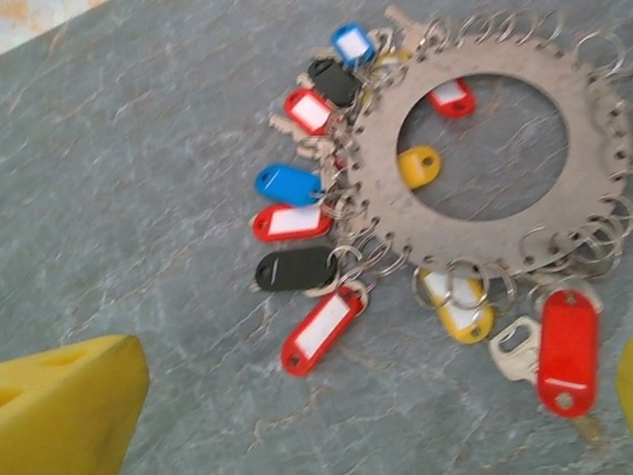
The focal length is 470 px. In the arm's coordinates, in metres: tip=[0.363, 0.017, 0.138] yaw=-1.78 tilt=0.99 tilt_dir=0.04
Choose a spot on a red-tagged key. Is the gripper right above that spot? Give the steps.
Red-tagged key: pixel (567, 371)
Where the gripper would land: (486, 396)
Gap right in the picture ≈ 0.033 m
Gap up in the picture ≈ 0.008 m
Picture right, in the arm's axes = (cos(yaw), sin(yaw)) = (cos(-1.78), sin(-1.78)) = (-0.208, -0.978)
Picture up, in the arm's axes = (-sin(yaw), cos(yaw)) = (0.978, -0.208)
Move = gap right × picture right + gap up × picture up = 0.033 × (-0.208, -0.978) + 0.008 × (0.978, -0.208) = (0.001, -0.034) m
Target = tip + move = (0.363, 0.017) + (0.001, -0.034) = (0.364, -0.017) m
Length of the move = √(0.001² + (-0.034)²) = 0.034 m
Lined up (within 0.02 m)? 0.034 ≥ 0.02, so no
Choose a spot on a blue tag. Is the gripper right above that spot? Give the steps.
Blue tag: pixel (287, 184)
Where the gripper would land: (486, 396)
Gap right in the picture ≈ -0.098 m
Gap up in the picture ≈ 0.112 m
Picture right, in the arm's axes = (cos(yaw), sin(yaw)) = (cos(-1.78), sin(-1.78)) = (-0.208, -0.978)
Picture up, in the arm's axes = (-sin(yaw), cos(yaw)) = (0.978, -0.208)
Move = gap right × picture right + gap up × picture up = -0.098 × (-0.208, -0.978) + 0.112 × (0.978, -0.208) = (0.130, 0.073) m
Target = tip + move = (0.363, 0.017) + (0.130, 0.073) = (0.493, 0.090) m
Length of the move = √(0.130² + 0.073²) = 0.149 m
Lined up (within 0.02 m)? 0.149 ≥ 0.02, so no
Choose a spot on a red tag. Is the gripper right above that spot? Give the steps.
Red tag: pixel (452, 99)
Where the gripper would land: (486, 396)
Gap right in the picture ≈ -0.001 m
Gap up in the picture ≈ 0.148 m
Picture right, in the arm's axes = (cos(yaw), sin(yaw)) = (cos(-1.78), sin(-1.78)) = (-0.208, -0.978)
Picture up, in the arm's axes = (-sin(yaw), cos(yaw)) = (0.978, -0.208)
Move = gap right × picture right + gap up × picture up = -0.001 × (-0.208, -0.978) + 0.148 × (0.978, -0.208) = (0.145, -0.030) m
Target = tip + move = (0.363, 0.017) + (0.145, -0.030) = (0.508, -0.013) m
Length of the move = √(0.145² + (-0.030)²) = 0.148 m
Lined up (within 0.02 m)? 0.148 ≥ 0.02, so no
